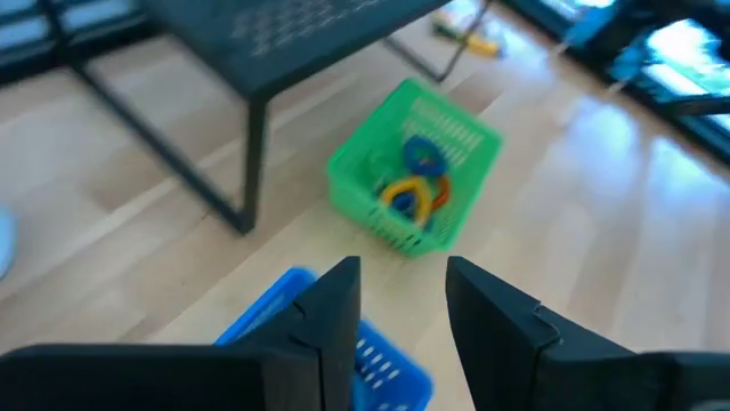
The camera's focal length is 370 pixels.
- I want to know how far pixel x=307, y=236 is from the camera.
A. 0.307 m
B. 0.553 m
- A. 0.307 m
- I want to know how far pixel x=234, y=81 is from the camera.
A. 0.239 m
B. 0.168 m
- B. 0.168 m
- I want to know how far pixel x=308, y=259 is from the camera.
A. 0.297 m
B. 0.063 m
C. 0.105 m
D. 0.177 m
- A. 0.297 m
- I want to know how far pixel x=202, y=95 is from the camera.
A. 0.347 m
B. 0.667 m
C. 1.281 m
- A. 0.347 m
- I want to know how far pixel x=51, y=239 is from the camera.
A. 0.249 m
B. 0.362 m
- A. 0.249 m
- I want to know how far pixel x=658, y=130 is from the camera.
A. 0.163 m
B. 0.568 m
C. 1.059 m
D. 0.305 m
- B. 0.568 m
